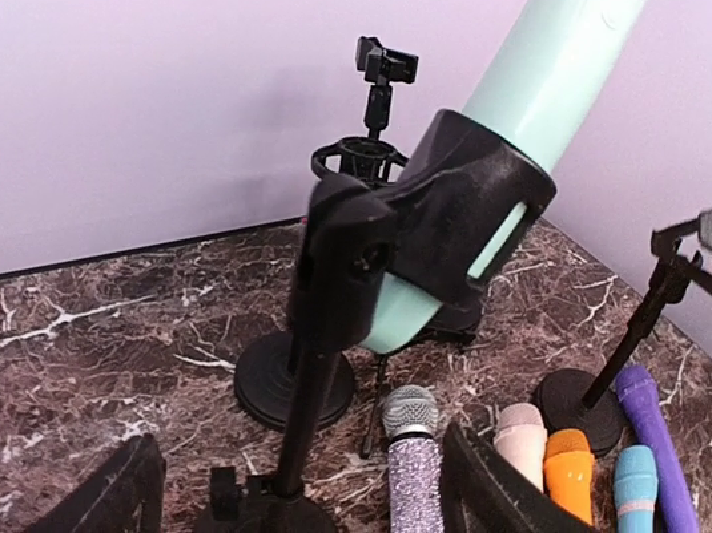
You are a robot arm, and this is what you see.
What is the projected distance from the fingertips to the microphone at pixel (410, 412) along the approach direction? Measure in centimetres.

18.4 cm

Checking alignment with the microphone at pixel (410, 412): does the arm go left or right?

Right

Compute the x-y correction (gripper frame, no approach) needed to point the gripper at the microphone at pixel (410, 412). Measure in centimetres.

9.4 cm right, then 19.8 cm down

